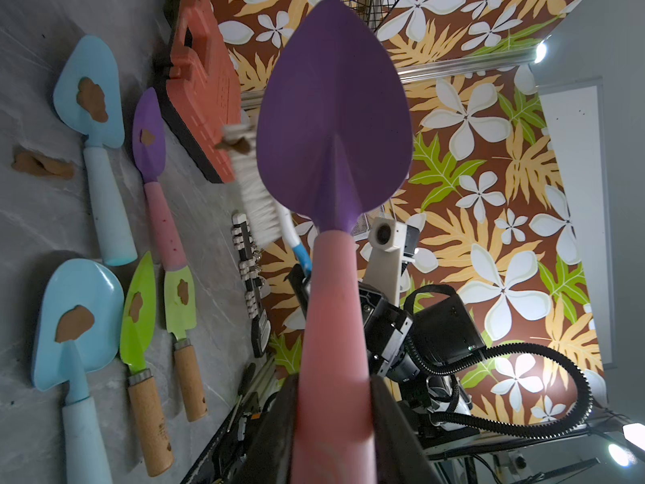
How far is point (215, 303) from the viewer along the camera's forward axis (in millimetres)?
483

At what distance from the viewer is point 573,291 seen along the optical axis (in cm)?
77.1

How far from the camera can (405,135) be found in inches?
4.66

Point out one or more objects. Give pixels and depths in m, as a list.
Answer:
- trowel (334, 138): 0.123 m

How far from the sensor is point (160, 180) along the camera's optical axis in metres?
0.37

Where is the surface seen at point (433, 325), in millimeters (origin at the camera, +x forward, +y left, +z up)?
(291, -122, -85)

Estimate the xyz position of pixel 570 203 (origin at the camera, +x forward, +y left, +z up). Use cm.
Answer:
(95.8, -91.0, 13.1)

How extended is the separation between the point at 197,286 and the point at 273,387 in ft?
1.45

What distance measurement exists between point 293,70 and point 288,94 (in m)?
0.01

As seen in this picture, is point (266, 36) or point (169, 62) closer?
point (169, 62)

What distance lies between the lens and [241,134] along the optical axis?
173 mm

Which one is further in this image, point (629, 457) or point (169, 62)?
point (629, 457)

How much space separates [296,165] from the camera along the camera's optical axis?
122mm

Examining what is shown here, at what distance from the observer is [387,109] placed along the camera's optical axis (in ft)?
0.39

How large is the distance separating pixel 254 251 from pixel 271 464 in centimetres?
65.3

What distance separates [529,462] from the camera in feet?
2.31

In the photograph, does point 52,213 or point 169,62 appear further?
point 169,62

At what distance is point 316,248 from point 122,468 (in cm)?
30.0
